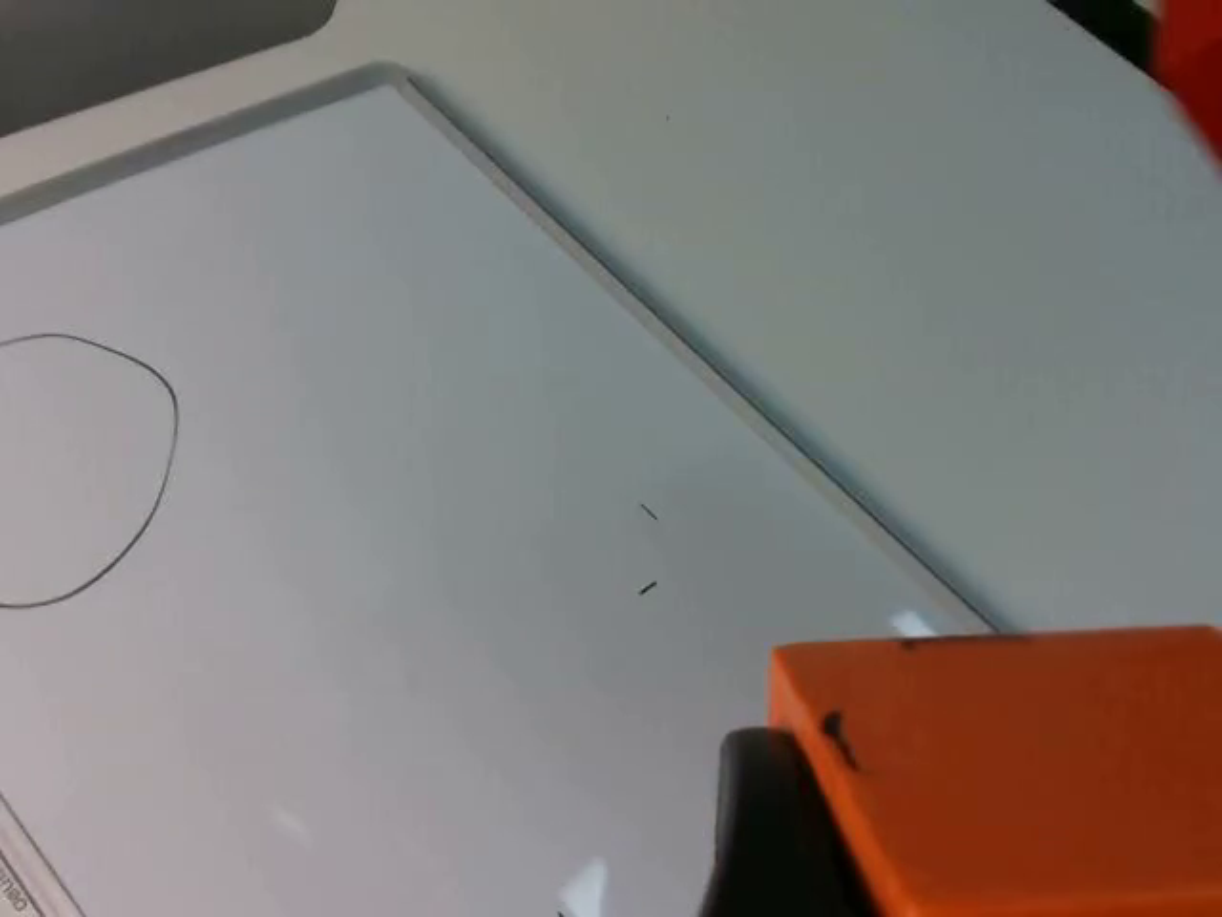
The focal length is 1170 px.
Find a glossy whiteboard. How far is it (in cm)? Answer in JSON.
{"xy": [422, 654], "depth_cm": 49.2}
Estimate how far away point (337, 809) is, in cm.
44.9
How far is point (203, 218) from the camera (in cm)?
60.6
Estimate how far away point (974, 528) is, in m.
0.601
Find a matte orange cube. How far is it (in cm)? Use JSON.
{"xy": [1003, 774], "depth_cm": 10.3}
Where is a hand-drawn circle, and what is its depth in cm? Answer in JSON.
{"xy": [111, 558], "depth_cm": 48.8}
